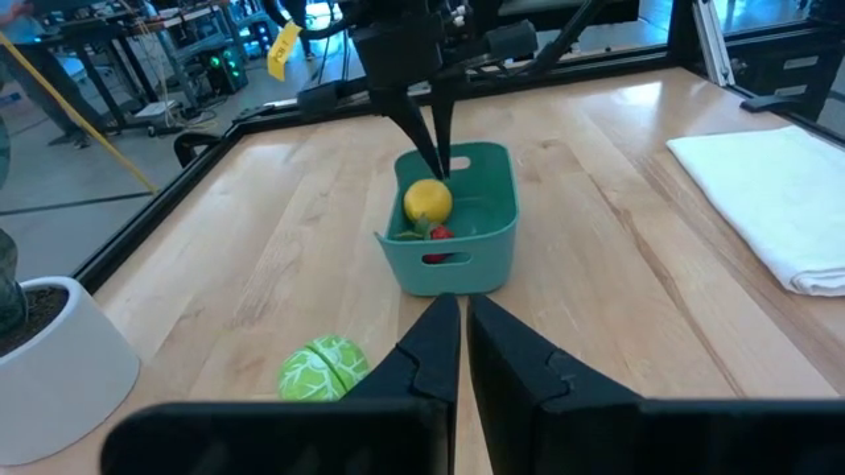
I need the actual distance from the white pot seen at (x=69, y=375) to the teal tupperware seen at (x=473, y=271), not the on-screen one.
~0.260 m

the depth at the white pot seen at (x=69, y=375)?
~0.256 m

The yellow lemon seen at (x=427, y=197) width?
~0.043 m

